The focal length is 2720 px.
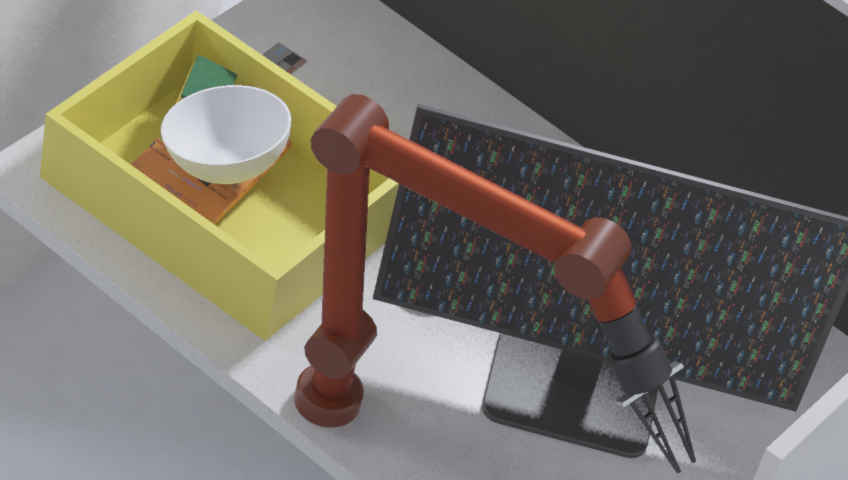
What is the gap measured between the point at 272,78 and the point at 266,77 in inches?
0.44

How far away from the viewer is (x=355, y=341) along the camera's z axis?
3.349m

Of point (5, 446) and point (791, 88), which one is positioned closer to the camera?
point (791, 88)

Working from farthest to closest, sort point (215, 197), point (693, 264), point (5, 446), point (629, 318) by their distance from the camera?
point (5, 446) → point (215, 197) → point (693, 264) → point (629, 318)

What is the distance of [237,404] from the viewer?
4220mm

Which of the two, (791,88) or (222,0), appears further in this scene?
(222,0)

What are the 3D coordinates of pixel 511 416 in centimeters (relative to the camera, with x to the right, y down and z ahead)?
(11.2, 22.7, 349.0)

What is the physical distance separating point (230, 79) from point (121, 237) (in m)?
0.277

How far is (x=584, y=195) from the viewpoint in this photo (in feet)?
10.782

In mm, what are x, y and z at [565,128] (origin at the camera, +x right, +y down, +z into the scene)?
(202, -159, 3872)

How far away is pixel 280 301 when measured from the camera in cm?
348.3

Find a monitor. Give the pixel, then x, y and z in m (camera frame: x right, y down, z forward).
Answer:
[684,272], at (0.321, 0.040, 3.345)

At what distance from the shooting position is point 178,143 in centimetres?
360.9

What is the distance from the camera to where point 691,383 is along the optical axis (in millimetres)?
3483

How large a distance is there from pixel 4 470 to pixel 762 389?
4.016ft

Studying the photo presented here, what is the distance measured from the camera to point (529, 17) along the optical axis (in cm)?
380.7

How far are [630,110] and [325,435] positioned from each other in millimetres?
680

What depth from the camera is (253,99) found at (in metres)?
3.638
